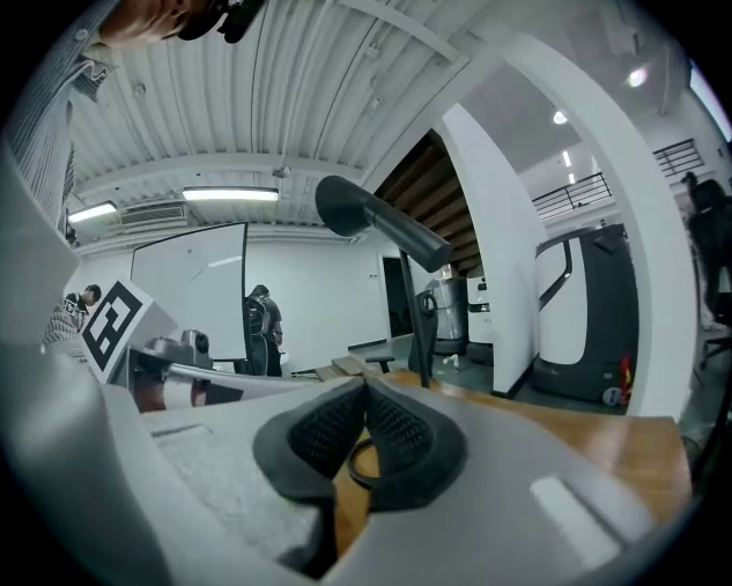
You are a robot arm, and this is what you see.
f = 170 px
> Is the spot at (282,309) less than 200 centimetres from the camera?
No.
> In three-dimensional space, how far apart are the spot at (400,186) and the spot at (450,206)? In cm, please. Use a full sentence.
Between the spot at (400,186) and the spot at (450,206), the distance is 76.4 centimetres.
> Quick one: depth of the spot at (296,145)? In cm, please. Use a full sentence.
The camera sees the spot at (296,145) at a depth of 152.9 centimetres.
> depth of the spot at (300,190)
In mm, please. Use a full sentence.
Measured from the camera, the spot at (300,190) is 2317 millimetres away.
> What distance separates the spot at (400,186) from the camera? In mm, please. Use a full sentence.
The depth of the spot at (400,186) is 2246 millimetres.
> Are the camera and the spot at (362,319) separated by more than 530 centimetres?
No.
